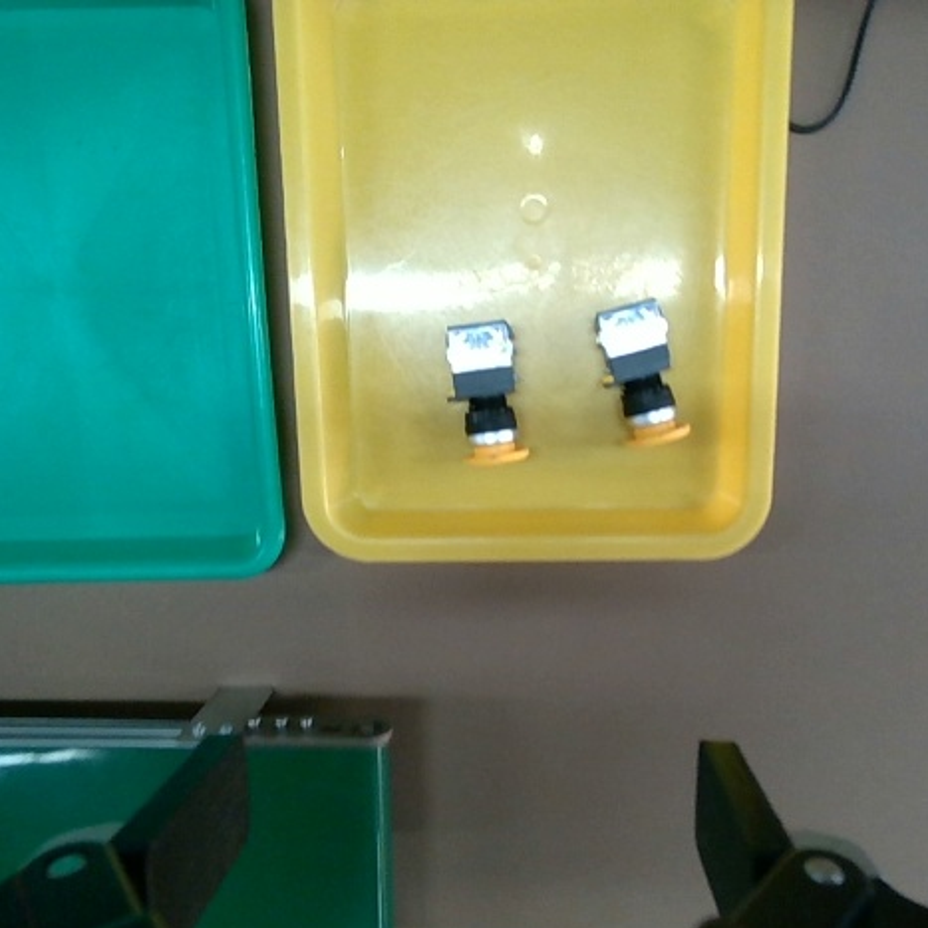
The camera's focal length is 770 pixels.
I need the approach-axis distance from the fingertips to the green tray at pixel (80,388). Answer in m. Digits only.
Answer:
0.302
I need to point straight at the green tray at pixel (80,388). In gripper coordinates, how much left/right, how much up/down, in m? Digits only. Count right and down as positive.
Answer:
(-0.252, -0.080)
